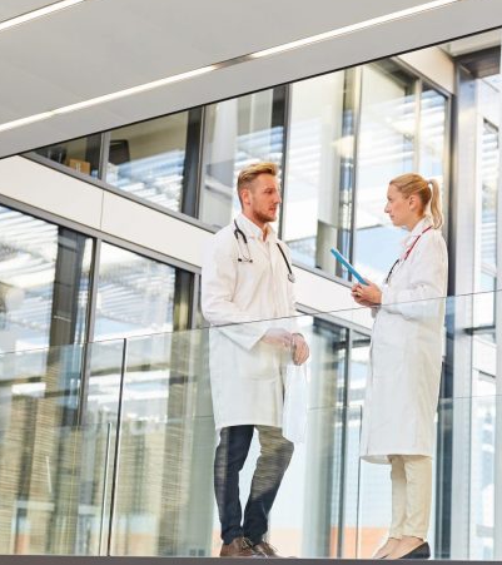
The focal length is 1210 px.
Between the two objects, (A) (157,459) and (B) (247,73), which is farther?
(B) (247,73)

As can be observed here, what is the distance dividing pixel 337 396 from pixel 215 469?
2.05ft

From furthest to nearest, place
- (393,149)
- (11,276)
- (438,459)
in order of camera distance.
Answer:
(393,149), (11,276), (438,459)

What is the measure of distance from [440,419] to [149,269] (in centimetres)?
572

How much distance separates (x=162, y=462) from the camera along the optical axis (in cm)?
552

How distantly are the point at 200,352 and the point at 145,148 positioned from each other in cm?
513

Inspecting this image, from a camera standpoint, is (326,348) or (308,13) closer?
(326,348)

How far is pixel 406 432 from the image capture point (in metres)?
4.65

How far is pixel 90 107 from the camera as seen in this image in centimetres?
757

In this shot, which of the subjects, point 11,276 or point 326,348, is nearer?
point 326,348

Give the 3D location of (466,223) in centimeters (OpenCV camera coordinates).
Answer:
(247, -67, 1382)

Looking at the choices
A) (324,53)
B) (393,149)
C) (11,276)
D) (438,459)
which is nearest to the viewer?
(438,459)

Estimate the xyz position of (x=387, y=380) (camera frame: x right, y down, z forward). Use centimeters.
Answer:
(54, 39, 475)

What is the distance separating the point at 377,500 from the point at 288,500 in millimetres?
436

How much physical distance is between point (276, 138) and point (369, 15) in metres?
5.60

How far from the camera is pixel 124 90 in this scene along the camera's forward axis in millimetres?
7251

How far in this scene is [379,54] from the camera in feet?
21.9

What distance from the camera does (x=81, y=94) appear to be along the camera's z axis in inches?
289

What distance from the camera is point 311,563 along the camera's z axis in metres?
4.71

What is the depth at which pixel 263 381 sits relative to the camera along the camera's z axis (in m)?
5.12

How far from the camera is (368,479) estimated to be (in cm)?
481

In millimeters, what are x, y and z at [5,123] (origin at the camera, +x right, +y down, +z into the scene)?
(-1569, -1015, 7845)

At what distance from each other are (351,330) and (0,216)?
4531 millimetres
